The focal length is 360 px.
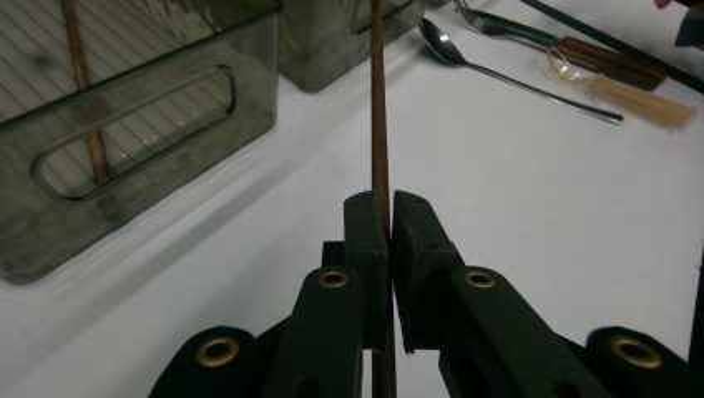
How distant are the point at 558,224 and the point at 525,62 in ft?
0.550

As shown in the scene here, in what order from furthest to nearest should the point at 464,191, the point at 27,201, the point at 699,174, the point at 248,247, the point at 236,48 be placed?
the point at 699,174, the point at 464,191, the point at 248,247, the point at 236,48, the point at 27,201

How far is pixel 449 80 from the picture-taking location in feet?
0.931

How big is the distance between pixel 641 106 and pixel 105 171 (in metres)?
0.390

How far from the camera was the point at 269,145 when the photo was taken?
220 mm

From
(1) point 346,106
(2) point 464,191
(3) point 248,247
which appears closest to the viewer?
(3) point 248,247

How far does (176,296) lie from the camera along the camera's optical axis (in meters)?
0.164

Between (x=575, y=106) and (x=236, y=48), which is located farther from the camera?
(x=575, y=106)

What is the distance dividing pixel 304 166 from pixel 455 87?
0.476 feet

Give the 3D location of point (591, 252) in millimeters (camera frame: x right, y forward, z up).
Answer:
(147, 220, -33)

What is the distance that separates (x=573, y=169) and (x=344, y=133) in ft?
0.543

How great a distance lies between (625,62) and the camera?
32.2cm

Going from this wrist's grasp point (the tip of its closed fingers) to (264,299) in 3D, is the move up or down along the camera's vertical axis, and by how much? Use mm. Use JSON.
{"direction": "down", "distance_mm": 40}

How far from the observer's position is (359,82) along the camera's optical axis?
264 millimetres

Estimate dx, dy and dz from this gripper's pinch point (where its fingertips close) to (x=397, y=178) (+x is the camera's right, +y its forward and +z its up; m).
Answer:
(0.019, 0.110, 0.021)

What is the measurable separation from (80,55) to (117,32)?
0.032 m

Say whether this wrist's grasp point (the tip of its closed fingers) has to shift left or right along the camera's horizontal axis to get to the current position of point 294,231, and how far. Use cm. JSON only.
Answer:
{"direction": "left", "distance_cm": 4.0}

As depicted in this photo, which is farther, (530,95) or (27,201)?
(530,95)

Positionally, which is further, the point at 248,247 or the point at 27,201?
the point at 248,247

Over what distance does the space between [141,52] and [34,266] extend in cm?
15.5

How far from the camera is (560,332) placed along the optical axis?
0.617ft

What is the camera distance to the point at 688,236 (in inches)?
9.44

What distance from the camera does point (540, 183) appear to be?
242 millimetres

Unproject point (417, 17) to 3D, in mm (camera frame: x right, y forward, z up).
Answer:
(56, 305, 155)

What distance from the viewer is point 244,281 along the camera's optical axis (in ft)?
0.568

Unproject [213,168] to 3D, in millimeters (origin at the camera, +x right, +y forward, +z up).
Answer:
(-78, 203, 18)

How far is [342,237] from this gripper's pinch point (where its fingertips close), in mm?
84
